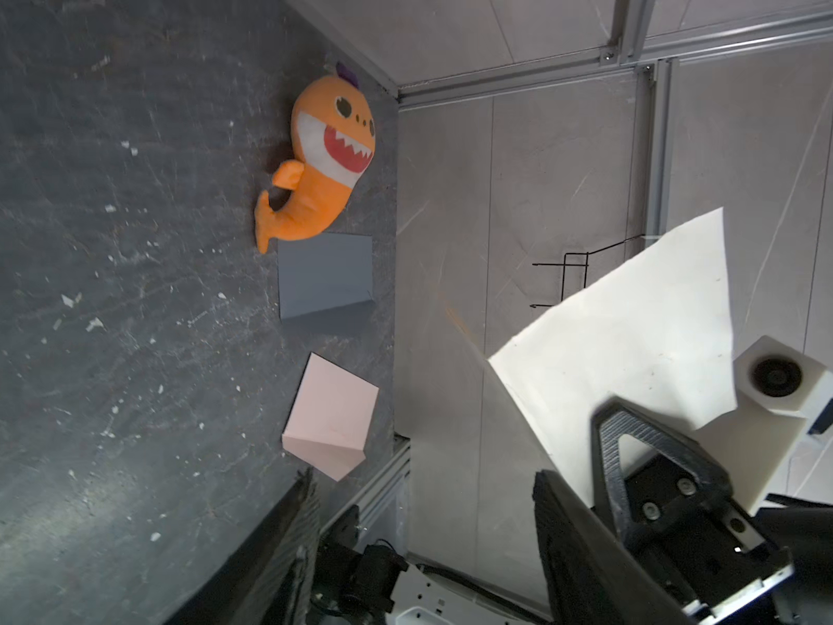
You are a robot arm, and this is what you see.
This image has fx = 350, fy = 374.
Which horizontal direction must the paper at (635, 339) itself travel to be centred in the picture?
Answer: Left
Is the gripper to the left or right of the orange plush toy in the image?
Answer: Right
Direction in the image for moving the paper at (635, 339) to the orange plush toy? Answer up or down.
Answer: Up
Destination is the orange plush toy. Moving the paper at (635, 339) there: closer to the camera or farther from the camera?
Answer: Farther
